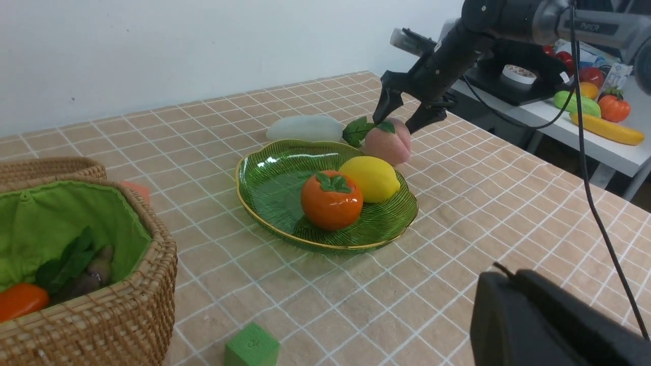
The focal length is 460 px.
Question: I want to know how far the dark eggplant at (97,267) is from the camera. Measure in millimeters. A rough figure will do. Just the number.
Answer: 406

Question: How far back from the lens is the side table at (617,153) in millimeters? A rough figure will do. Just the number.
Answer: 984

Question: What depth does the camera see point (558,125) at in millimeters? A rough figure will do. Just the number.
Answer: 1071

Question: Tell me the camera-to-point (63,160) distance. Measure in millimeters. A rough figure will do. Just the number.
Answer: 526

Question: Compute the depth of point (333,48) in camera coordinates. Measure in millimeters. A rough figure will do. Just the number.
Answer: 1030

